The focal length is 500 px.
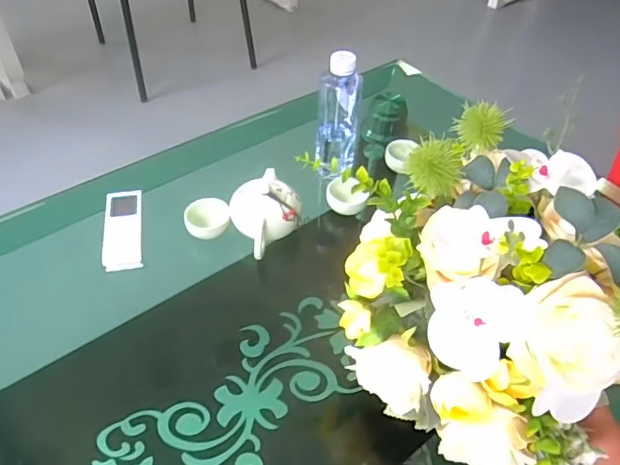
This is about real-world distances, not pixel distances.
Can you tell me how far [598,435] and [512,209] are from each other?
7.87 inches

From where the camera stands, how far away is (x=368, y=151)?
0.963m

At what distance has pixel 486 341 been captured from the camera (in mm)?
360

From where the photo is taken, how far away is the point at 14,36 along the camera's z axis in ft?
5.342

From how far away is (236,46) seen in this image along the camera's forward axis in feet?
6.656

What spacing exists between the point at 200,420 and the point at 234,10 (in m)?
1.760

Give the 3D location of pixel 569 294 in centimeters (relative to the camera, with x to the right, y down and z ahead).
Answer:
(17.4, 4.2, 33.6)

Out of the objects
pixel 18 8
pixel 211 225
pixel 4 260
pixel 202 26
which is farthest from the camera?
pixel 202 26

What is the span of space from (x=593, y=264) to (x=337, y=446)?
0.377 meters

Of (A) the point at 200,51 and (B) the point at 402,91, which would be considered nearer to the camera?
(B) the point at 402,91

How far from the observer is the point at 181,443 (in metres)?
0.632

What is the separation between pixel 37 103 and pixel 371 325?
1.769 metres

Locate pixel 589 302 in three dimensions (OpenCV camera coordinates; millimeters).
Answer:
(183, 46, 327)

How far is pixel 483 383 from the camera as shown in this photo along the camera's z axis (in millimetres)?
358

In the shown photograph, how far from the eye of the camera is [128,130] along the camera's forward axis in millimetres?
1859

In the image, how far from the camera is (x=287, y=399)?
0.677 metres

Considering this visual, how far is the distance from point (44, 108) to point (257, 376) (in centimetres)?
152.3

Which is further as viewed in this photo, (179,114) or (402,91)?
(179,114)

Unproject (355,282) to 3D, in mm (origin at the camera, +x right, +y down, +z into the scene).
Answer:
(39, 42, 424)

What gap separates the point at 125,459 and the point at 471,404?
17.98 inches

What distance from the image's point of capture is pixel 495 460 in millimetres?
382

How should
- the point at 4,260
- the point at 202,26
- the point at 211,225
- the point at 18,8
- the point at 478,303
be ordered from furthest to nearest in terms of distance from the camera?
the point at 202,26, the point at 18,8, the point at 4,260, the point at 211,225, the point at 478,303

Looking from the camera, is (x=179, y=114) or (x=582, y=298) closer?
(x=582, y=298)
